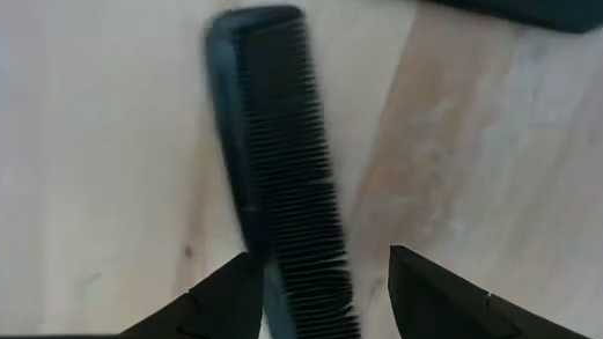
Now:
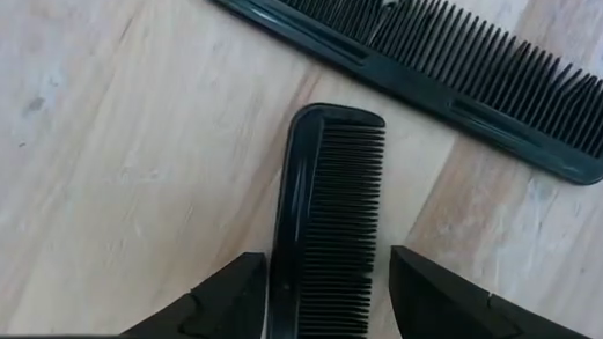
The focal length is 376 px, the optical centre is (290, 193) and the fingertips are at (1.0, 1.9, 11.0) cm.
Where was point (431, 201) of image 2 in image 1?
[396, 90]
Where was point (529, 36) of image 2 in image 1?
out of view
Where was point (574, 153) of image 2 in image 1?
out of view
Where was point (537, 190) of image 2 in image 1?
[527, 50]
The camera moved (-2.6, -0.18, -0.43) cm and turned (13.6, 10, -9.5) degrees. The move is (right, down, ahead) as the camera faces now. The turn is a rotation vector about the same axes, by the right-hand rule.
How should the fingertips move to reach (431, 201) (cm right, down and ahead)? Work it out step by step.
Same point in image 1: (396, 90)
Lens distortion: small
Without the rotation = (396, 90) rotated by (-13.6, -10, 9.5) degrees = (333, 196)
Shift in x = 333 - 431 = -98 px
Pixels from centre = 333 - 290 = 43 px
Depth = (focal length * move right - pixels from centre * move ahead) / shift = (376 * (-2.6) - 43 * (-0.43)) / (-98) = (-977.6 - (-18.49)) / (-98) = -959.11 / (-98) = 9.8 cm
Right of the camera = (x - centre x) * depth / focal length = (431 - 290) * 9.8 / 376 = 3.7 cm
Down from the camera = (y - centre y) * depth / focal length = (201 - 193) * 9.8 / 376 = 0.2 cm
Offset = (right, down, depth) - fingertips = (3.7, 0.2, 9.8) - (1.0, 1.9, 11.0) = (2.7, -1.7, -1.2) cm
Between the fingers? no
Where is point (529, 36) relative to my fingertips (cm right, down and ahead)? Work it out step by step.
Same point in image 1: out of view, so can't triangulate
Depth ≈ 9.4 cm
Right of the camera = (x - centre x) * depth / focal length = (529 - 290) * 9.4 / 376 = 6.0 cm
Down from the camera = (y - centre y) * depth / focal length = (36 - 193) * 9.4 / 376 = -3.9 cm
Offset = (right, down, depth) - fingertips = (6.0, -3.9, 9.4) - (1.0, 1.9, 11.0) = (5.0, -5.8, -1.6) cm
Between the fingers? no
